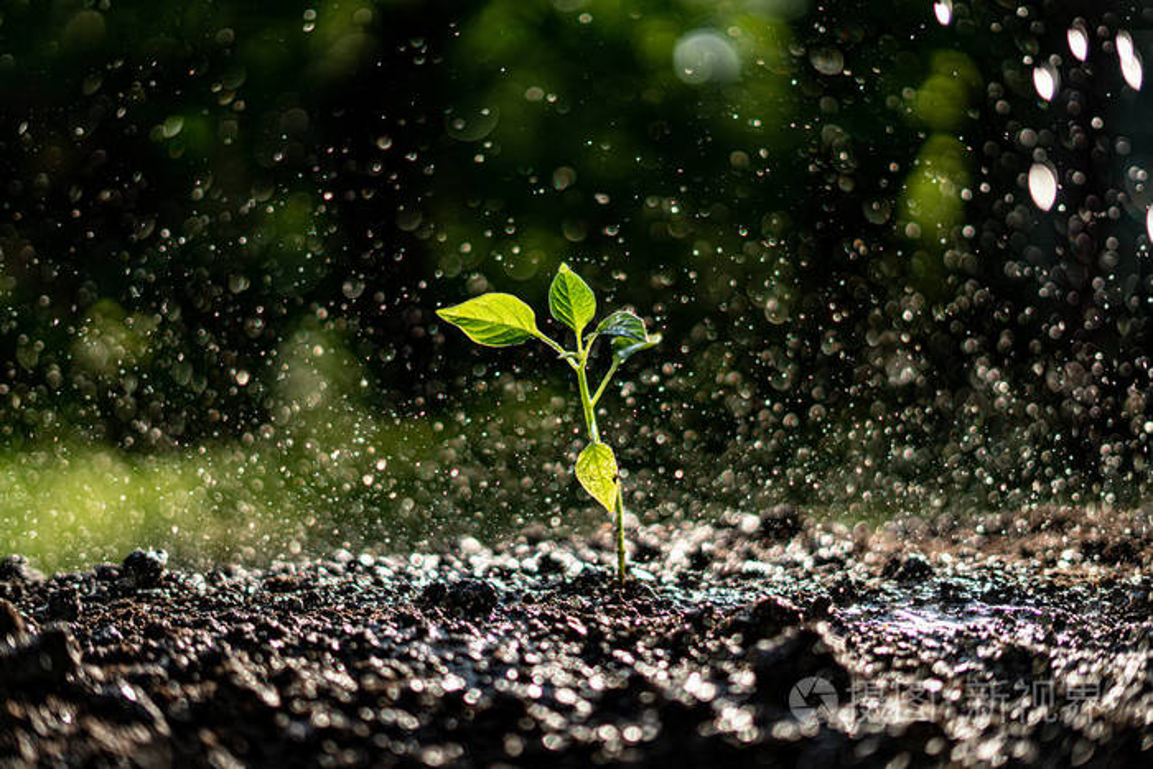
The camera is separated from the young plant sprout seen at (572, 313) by 51.5cm.
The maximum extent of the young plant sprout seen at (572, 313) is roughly 12.4cm.
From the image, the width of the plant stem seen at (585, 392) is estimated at 0.3cm.
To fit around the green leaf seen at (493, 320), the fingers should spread 2.2cm.
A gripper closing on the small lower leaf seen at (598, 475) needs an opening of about 1.5cm.
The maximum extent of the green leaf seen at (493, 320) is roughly 4.1cm.
